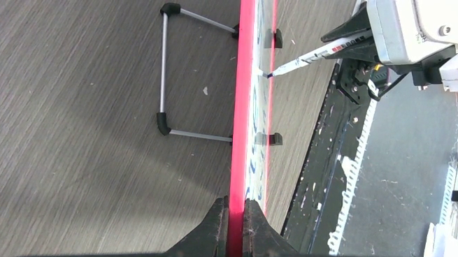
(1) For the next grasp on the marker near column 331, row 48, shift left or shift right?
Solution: right
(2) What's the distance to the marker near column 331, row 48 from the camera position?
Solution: 0.283 m
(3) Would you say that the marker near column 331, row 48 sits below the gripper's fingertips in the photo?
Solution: no
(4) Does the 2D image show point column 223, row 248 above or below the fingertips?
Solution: below
